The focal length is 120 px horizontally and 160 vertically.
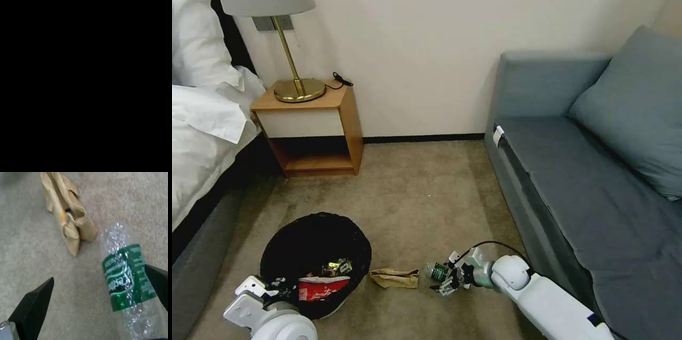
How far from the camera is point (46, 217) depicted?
27.4 cm

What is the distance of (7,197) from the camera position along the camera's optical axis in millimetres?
330

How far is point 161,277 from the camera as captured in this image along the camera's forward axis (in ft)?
0.320

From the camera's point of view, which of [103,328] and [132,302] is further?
[103,328]

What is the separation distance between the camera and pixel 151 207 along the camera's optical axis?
0.224 meters

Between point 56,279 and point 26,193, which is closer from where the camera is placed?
point 56,279

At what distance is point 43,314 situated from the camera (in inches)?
4.17

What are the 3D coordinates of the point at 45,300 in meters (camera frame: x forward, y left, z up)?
(0.109, 0.036, -0.031)

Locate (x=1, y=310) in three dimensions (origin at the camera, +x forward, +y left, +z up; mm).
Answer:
(221, 151, -75)

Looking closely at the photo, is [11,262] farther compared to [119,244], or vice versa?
[11,262]

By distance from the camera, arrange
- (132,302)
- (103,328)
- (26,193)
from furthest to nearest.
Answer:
(26,193) > (103,328) > (132,302)

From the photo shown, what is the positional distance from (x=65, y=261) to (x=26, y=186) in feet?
0.725

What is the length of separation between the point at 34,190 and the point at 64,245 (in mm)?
167

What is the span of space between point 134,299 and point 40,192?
0.295 meters

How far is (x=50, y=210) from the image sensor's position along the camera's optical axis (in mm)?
267

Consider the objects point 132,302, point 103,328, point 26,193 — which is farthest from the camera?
point 26,193

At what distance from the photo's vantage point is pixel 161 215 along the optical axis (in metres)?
0.214

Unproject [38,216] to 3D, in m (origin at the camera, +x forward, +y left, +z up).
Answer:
(0.280, 0.108, 0.071)

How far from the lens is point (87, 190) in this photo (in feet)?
0.899

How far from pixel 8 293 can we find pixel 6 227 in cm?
13.2

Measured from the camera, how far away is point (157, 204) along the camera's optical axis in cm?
22.4

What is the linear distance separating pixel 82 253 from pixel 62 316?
3.60 inches

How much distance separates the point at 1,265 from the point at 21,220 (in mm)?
89
